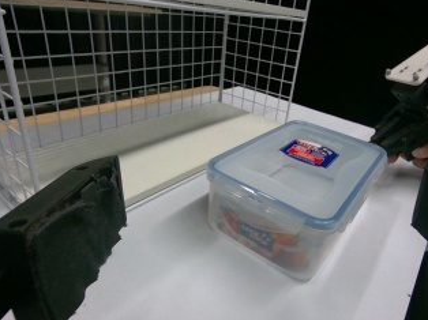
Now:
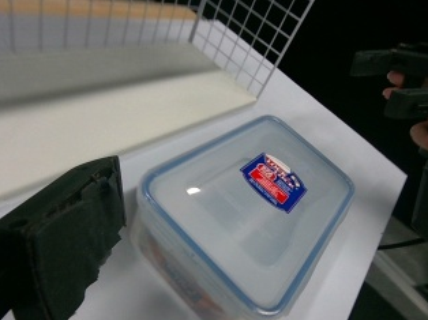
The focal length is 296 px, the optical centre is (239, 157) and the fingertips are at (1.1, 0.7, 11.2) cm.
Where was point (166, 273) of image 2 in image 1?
[243, 235]
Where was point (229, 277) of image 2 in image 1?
[287, 204]
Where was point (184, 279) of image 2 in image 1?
[257, 230]
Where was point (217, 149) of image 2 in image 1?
[258, 142]
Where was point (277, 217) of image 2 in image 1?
[318, 171]
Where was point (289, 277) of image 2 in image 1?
[339, 202]
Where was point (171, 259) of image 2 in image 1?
[242, 214]
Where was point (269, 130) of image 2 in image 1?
[296, 127]
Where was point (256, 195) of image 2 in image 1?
[297, 161]
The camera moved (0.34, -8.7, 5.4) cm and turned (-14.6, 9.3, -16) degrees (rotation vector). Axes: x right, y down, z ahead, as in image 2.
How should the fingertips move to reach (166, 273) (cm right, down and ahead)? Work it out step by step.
In image 1: (243, 235)
Lens distortion: small
Corrected for the turn = (243, 235) rotated by (14.6, -9.3, 16) degrees = (185, 151)
Disparity in y = 151 - 273 = -122 px
Pixels from centre = 151 - 157 = -6 px
Depth = (focal length · move down - pixels from centre · move ahead) / disparity = (296 · (-8.7) - (-6) · 5.4) / (-122) = (-2575.2 - (-32.4)) / (-122) = -2542.8 / (-122) = 20.8 cm
Right of the camera = (x - centre x) · depth / focal length = (166 - 239) · 20.8 / 296 = -5.1 cm
Down from the camera = (y - centre y) · depth / focal length = (273 - 157) · 20.8 / 296 = 8.2 cm
Offset = (right, down, depth) - fingertips = (-5.1, 8.2, 20.8) - (1.1, 0.7, 11.2) = (-6.2, 7.5, 9.6) cm
Would the fingertips close on that exact spot? no
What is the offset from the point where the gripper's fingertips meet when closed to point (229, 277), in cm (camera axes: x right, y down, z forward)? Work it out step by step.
In image 1: (287, 204)
Lens distortion: small
Corrected for the turn = (287, 204) rotated by (14.6, -9.3, 16) degrees = (235, 133)
Disparity in y = 133 - 277 = -144 px
Pixels from centre = 133 - 157 = -24 px
Depth = (focal length · move down - pixels from centre · move ahead) / disparity = (296 · (-8.7) - (-24) · 5.4) / (-144) = (-2575.2 - (-129.6)) / (-144) = -2445.6 / (-144) = 17.0 cm
Right of the camera = (x - centre x) · depth / focal length = (229 - 239) · 17.0 / 296 = -0.6 cm
Down from the camera = (y - centre y) · depth / focal length = (277 - 157) · 17.0 / 296 = 6.9 cm
Offset = (right, down, depth) - fingertips = (-0.6, 6.9, 17.0) - (1.1, 0.7, 11.2) = (-1.7, 6.2, 5.8) cm
Would the fingertips close on that exact spot? no
